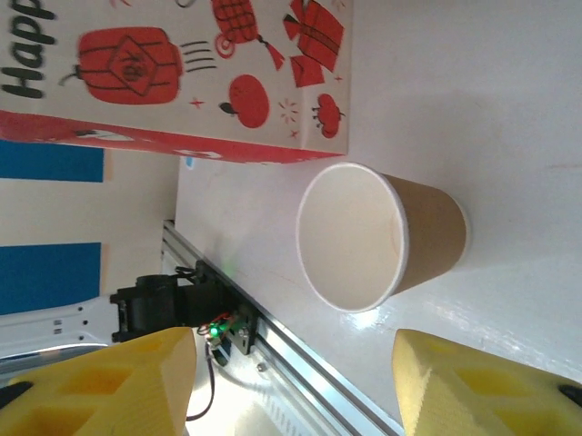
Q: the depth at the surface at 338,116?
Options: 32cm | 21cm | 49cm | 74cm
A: 32cm
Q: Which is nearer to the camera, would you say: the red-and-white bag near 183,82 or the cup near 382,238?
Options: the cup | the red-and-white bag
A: the red-and-white bag
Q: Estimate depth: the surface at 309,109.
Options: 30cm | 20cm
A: 30cm
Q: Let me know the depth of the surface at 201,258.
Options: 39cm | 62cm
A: 62cm
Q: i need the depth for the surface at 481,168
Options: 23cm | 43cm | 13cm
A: 23cm
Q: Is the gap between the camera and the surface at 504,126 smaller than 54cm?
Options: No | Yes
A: Yes
